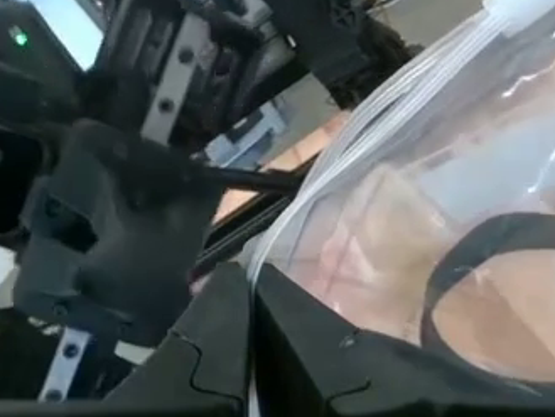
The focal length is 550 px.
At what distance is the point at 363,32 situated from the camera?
58.2 centimetres

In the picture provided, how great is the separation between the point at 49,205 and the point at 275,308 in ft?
0.446

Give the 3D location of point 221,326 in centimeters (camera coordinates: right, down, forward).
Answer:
(-0.8, 1.6, 7.6)

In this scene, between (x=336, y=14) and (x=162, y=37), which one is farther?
(x=336, y=14)

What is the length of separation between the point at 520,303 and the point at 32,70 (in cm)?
35.0

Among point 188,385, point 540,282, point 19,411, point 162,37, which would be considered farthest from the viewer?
point 540,282

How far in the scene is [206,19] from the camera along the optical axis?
209 millimetres

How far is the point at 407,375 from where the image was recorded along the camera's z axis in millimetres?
67

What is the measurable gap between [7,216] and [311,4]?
0.413 m

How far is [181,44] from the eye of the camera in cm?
20.5

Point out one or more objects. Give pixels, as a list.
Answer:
- dark rubber band [540, 277]

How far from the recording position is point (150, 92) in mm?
207

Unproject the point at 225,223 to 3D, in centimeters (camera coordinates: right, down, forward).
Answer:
(-7.3, 2.0, 74.6)

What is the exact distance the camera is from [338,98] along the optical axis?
0.635m

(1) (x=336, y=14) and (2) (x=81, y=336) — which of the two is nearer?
(2) (x=81, y=336)

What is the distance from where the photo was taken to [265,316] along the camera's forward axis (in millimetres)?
87

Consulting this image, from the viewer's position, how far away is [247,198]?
759mm

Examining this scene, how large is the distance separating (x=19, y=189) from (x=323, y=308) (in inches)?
6.45
